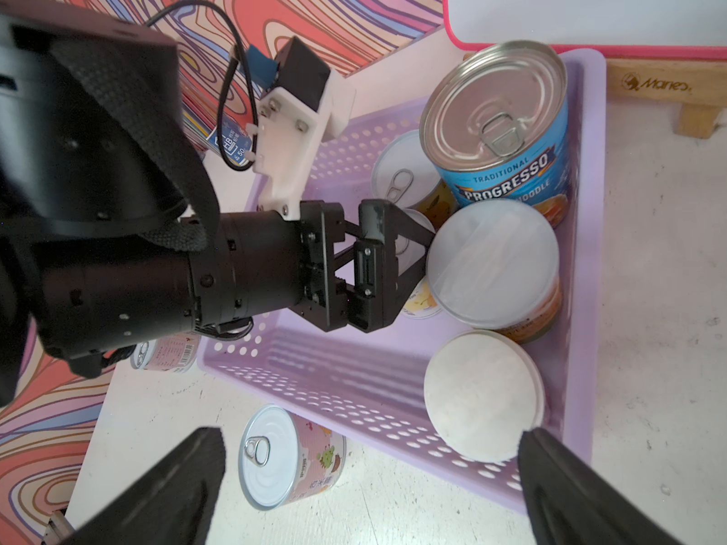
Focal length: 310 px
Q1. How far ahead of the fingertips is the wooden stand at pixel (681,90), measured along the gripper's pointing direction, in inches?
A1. 6.2

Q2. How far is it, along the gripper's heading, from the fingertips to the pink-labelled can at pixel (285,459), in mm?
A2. 99

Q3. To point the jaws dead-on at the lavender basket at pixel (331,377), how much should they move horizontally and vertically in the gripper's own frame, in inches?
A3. left by 1.9 / down by 6.0

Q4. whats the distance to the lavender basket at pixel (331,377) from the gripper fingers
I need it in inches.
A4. 9.6

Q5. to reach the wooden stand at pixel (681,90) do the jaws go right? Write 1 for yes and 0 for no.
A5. 1

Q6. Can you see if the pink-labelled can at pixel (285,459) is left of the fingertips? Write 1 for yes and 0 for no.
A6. 1

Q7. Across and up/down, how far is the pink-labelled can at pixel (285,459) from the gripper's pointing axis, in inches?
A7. left by 3.0 / down by 6.1

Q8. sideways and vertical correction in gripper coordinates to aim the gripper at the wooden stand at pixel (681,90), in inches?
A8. right by 7.5 / up by 3.8

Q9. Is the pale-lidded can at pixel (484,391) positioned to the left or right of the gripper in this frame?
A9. right

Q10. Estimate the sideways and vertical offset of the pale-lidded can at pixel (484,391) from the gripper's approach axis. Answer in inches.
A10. right by 2.4 / down by 1.9

